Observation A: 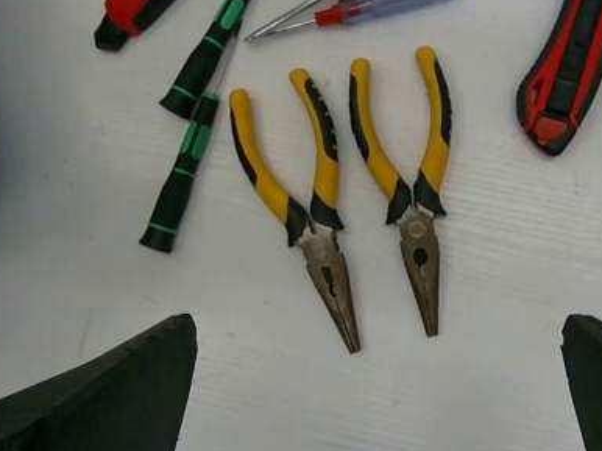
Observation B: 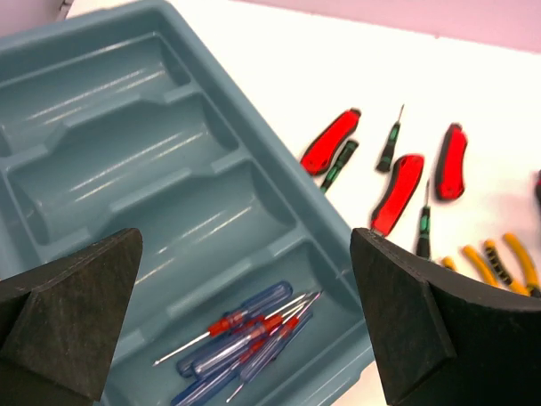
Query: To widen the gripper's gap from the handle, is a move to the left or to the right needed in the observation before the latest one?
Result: left
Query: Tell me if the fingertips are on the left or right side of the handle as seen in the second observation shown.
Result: left
